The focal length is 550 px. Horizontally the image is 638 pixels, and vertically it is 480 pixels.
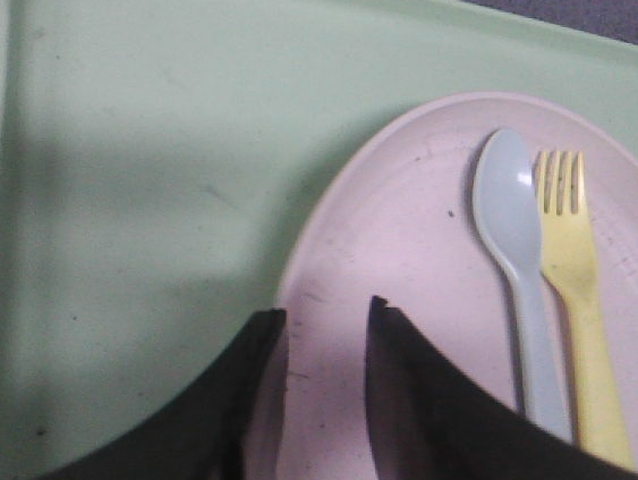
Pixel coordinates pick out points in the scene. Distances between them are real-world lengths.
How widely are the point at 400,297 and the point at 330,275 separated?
0.028m

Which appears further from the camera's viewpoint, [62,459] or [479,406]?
[62,459]

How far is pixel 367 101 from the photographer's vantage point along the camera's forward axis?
20.9 cm

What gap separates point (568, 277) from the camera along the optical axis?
218 millimetres

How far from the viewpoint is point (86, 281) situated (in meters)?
0.155

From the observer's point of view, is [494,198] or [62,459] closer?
[62,459]

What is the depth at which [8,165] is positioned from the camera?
0.484ft

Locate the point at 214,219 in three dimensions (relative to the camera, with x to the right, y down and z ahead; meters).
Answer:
(-0.032, -0.006, 0.173)

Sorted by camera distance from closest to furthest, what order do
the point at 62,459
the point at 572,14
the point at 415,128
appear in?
the point at 62,459 → the point at 415,128 → the point at 572,14

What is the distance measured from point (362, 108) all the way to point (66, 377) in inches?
5.20

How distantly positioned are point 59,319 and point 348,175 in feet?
0.301

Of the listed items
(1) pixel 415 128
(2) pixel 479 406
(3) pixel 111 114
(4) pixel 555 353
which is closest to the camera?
(2) pixel 479 406

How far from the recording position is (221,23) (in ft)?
0.627

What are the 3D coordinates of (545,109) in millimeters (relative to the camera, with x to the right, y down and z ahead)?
(88, -51, 213)

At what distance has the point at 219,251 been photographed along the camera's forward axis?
6.76 inches

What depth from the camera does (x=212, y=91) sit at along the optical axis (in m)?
0.183

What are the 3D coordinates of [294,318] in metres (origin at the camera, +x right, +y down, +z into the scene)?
(-0.008, 0.024, 0.171)

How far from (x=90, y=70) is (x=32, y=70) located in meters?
0.016

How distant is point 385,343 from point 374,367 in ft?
0.045

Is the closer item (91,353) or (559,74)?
(91,353)

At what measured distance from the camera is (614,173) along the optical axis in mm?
227

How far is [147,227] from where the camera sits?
164 millimetres

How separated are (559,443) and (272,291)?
11.5 cm
